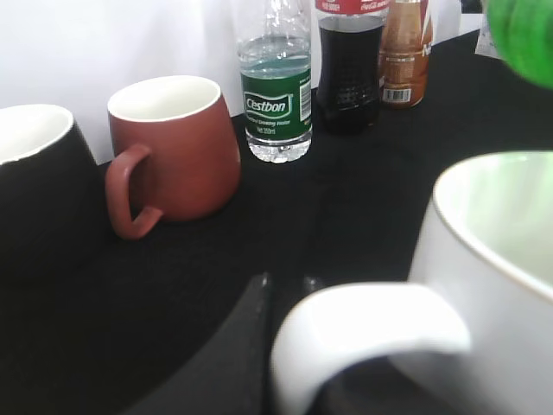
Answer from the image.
Measured from the camera, the cola bottle near (x=350, y=66) is 382 mm away.
Of the two, the spot at pixel (x=407, y=235) and the spot at pixel (x=130, y=382), the one nearest the camera is the spot at pixel (x=130, y=382).
The camera's distance to the red mug near (x=173, y=146) comes out to 275 mm.
The depth of the spot at pixel (x=22, y=285) is 263 mm.
The Euclidean distance from the red mug near (x=173, y=146) to the cola bottle near (x=350, y=66) measures 190 mm.
Compared with the spot at pixel (x=18, y=176), the spot at pixel (x=301, y=63) is farther from the lens by 106 mm.
